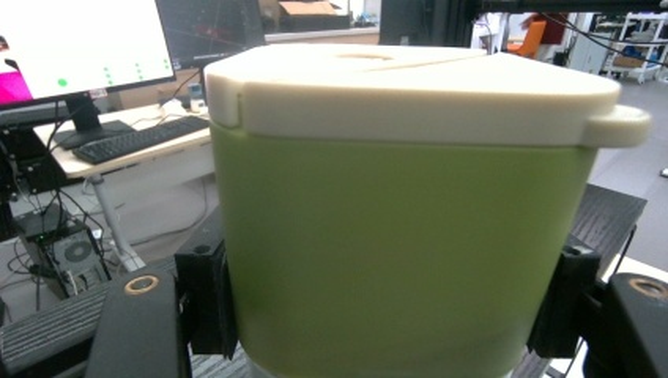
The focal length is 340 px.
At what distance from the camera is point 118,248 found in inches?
55.76

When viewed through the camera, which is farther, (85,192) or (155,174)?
(85,192)

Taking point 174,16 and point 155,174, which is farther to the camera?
point 155,174

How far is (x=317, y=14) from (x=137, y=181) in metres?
1.945

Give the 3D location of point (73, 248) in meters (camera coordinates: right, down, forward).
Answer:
(-0.932, 0.208, 1.209)

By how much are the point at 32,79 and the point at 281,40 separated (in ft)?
5.842

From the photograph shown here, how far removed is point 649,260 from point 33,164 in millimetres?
3389

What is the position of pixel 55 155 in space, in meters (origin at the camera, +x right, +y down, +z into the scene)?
(-0.858, -0.107, 1.044)

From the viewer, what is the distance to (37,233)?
45.49 inches

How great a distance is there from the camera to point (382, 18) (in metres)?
1.872

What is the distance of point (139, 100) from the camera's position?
64.87 inches

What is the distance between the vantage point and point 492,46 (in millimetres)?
2499

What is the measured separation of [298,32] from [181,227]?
1.761 metres

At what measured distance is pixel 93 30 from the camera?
105.3cm

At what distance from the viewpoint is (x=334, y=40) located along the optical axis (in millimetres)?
2767

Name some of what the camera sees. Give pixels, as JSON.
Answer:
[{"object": "lid", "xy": [410, 87]}]

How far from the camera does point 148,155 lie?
105.7 cm

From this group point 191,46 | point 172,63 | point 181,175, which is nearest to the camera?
point 172,63
